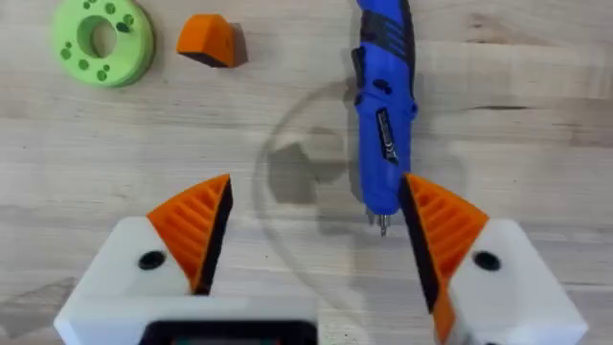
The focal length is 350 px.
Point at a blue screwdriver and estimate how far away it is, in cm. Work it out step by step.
Location: (384, 56)
Edges: (358, 118), (414, 116)
Size in the image = sqrt((414 - 358)^2 + (118 - 116)^2) = 56 px
Real size ≈ 4.9 cm
Distance = focal length * real size / size in the image = 350 * 4.9 / 56 = 30.6 cm
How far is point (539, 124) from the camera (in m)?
0.335
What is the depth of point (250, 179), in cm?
35.5
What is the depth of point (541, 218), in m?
0.349
